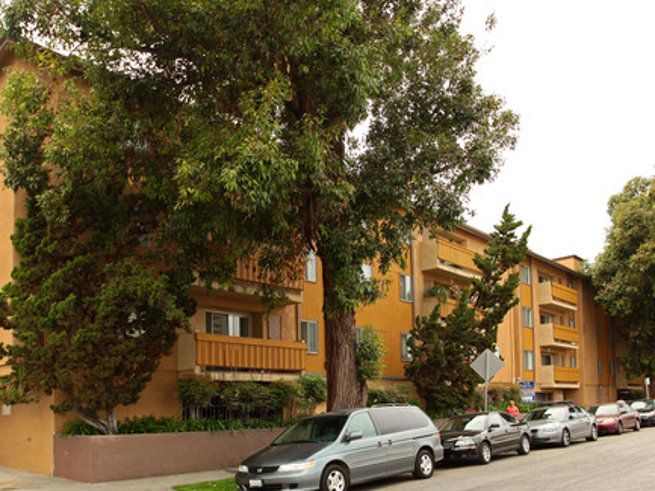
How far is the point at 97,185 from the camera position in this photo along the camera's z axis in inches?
598

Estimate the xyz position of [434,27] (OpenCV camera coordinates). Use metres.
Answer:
(2.60, -5.31, 17.40)

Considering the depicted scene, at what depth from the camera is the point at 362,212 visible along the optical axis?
15657 mm

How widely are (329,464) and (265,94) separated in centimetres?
680

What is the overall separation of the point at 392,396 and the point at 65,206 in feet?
46.5

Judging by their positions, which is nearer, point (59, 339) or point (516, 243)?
point (59, 339)

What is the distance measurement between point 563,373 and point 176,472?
1210 inches

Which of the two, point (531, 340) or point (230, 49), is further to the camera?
point (531, 340)

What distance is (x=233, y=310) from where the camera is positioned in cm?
2057

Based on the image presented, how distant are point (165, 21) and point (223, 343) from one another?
8.31 metres

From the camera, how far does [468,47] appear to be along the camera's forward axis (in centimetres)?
1697

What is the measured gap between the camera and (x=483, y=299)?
29000 millimetres

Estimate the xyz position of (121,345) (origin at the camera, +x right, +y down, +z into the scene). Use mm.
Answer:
(-4476, 2176, 15021)

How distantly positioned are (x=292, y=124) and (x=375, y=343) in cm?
1007

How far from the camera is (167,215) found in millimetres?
16251

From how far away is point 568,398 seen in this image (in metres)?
45.7

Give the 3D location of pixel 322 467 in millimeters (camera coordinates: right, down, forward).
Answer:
(-84, 3860, 12247)

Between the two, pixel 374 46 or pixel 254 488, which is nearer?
pixel 254 488

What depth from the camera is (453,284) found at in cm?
3300

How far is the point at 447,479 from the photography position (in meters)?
14.8

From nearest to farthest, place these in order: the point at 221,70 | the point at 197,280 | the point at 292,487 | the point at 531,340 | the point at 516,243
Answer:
1. the point at 292,487
2. the point at 221,70
3. the point at 197,280
4. the point at 516,243
5. the point at 531,340

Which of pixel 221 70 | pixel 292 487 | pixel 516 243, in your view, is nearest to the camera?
pixel 292 487

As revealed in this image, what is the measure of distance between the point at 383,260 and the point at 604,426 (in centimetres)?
1821
